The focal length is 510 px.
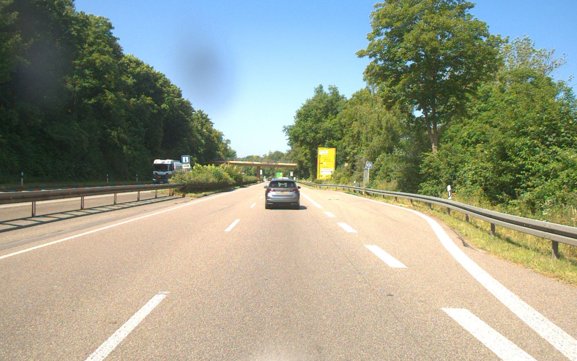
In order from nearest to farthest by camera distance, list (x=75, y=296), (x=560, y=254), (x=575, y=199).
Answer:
1. (x=75, y=296)
2. (x=560, y=254)
3. (x=575, y=199)

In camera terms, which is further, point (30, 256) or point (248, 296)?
point (30, 256)

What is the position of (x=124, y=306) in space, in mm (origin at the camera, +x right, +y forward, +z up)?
(-1954, 6165, -1433)

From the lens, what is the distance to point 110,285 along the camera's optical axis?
7.39m

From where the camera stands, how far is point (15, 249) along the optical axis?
418 inches

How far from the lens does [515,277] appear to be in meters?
8.17

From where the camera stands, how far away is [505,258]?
10.7 m

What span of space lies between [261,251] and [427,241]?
4.43 metres

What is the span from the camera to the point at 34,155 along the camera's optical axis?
156 feet

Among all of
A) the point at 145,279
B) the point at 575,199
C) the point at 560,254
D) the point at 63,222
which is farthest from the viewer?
the point at 63,222

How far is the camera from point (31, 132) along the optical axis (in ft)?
164

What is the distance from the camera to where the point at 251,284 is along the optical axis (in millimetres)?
7539

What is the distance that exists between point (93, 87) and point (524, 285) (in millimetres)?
66039

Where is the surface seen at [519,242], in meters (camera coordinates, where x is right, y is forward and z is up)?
(5.40, 11.97, -1.39)

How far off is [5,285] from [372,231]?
32.9 feet

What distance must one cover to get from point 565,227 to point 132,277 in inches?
296

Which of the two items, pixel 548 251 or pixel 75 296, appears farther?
pixel 548 251

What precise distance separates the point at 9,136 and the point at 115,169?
2690 centimetres

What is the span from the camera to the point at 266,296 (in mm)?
6788

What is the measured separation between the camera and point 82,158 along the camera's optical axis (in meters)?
62.0

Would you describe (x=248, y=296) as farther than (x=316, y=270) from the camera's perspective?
No

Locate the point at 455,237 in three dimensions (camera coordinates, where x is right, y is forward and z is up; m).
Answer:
(4.43, 13.61, -1.45)

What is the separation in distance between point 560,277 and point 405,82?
68.3 feet
